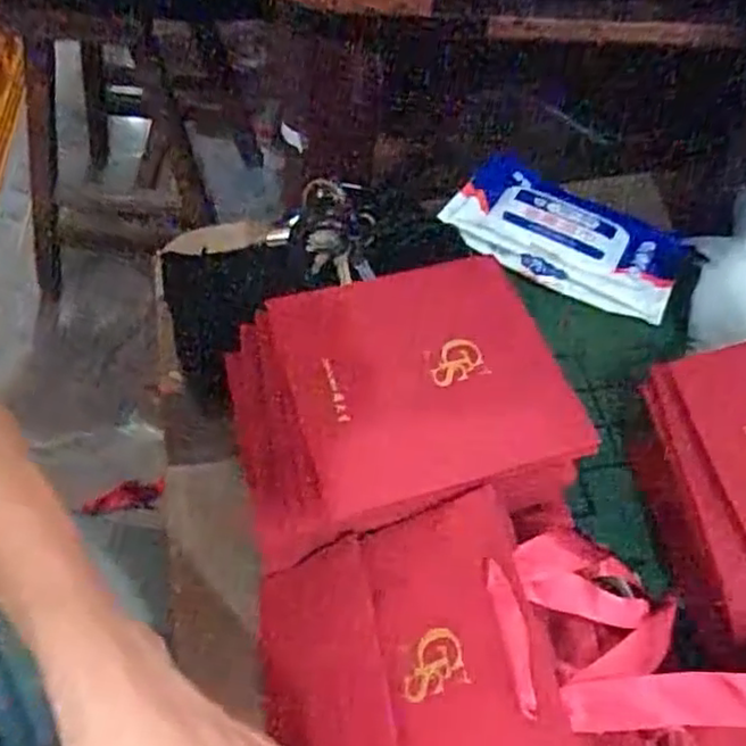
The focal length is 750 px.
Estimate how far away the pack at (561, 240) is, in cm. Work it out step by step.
Edges: (458, 190), (671, 295)
True span ≈ 17.3 cm
Apparent span = √((671 − 458)² + (295 − 190)²) = 237 px
Depth = focal length × true span ÷ apparent span = 750 × 17.3 ÷ 237 = 54.7 cm
